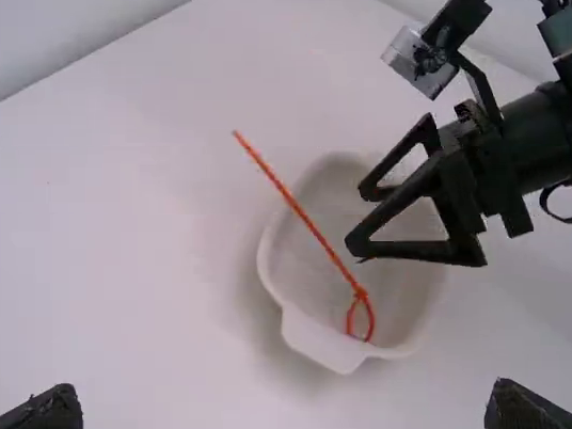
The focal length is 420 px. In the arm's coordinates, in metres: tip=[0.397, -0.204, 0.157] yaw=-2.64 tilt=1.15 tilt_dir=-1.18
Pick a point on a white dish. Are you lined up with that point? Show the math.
White dish: at (306, 336)
Spot straight below the gripper: below the picture
Offset right in the picture ≈ 0.049 m
Offset up in the picture ≈ 0.097 m
Picture right, in the arm's axes = (cos(yaw), sin(yaw)) = (cos(-2.64), sin(-2.64)) = (-0.877, -0.481)
Picture up, in the arm's axes = (-sin(yaw), cos(yaw)) = (0.481, -0.877)
Move = offset right × picture right + offset up × picture up = 0.049 × (-0.877, -0.481) + 0.097 × (0.481, -0.877) = (0.004, -0.109) m
Goal = tip + move = (0.397, -0.204) + (0.004, -0.109) = (0.401, -0.313) m
Distance to move = √(0.004² + (-0.109)²) = 0.109 m
Lined up (within 0.02 m)? 0.109 ≥ 0.02, so no
